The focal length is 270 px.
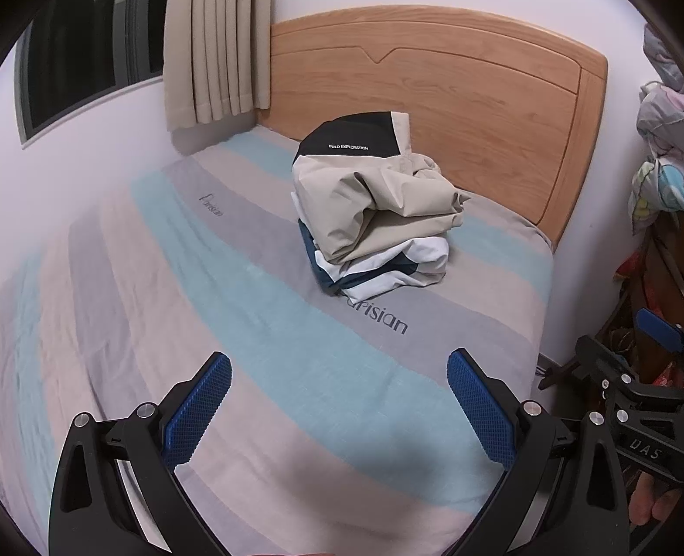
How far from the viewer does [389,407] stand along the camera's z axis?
0.341 meters

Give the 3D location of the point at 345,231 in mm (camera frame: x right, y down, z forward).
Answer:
(6, -71, 409)

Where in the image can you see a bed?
(123,266)

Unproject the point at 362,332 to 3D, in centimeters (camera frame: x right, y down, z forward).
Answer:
(3.4, 9.0, 43.4)

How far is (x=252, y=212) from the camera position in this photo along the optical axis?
718mm

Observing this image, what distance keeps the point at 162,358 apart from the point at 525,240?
35.36 inches

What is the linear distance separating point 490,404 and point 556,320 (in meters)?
1.186

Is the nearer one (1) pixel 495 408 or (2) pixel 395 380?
(1) pixel 495 408

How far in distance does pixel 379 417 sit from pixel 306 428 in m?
0.103

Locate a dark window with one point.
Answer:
[88, 61]

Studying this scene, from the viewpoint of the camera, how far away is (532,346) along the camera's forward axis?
1.292 feet

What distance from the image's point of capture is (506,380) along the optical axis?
0.351 metres

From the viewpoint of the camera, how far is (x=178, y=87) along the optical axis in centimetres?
78.4

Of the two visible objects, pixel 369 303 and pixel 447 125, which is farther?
pixel 447 125

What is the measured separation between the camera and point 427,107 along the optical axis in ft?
2.309

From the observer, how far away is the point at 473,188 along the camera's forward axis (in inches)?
29.93

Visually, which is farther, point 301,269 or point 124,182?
point 124,182

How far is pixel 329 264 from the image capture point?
1.485ft

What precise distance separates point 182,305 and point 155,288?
0.112 metres
